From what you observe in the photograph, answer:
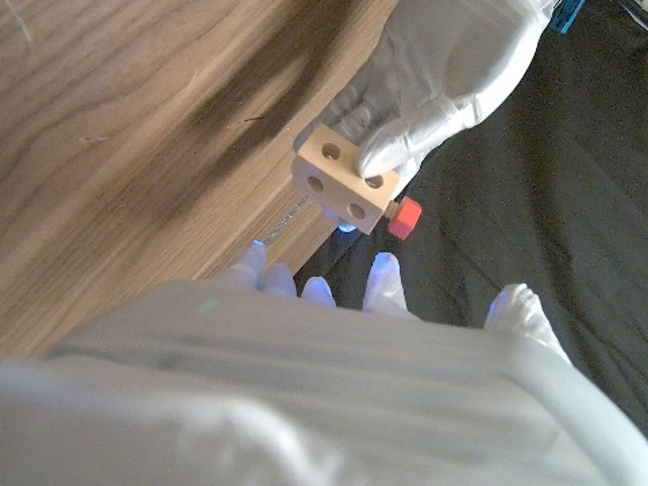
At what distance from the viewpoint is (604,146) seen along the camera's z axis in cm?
68.3

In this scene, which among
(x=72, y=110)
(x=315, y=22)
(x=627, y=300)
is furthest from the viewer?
(x=627, y=300)

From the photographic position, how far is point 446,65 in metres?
0.196

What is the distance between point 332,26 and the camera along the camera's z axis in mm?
258

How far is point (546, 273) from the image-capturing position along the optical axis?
649mm

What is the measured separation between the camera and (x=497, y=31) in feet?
0.573

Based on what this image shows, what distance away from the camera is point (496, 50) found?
0.175 meters

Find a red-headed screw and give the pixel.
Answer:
(404, 215)

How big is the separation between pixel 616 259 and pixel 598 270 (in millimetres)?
50

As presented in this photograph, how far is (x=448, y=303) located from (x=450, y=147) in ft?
1.163

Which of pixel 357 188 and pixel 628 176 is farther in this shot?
pixel 628 176

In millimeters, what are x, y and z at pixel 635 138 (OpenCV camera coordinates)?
(781, -243, 678)

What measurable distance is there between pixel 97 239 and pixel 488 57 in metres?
0.280

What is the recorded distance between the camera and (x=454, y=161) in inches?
28.26

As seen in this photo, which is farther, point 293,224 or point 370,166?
point 293,224

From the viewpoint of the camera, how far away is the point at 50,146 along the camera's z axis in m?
0.167

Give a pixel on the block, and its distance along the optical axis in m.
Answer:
(342,177), 0.203 m

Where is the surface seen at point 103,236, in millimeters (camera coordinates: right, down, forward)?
(-152, -3, 229)

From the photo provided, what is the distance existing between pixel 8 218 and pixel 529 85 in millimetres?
956
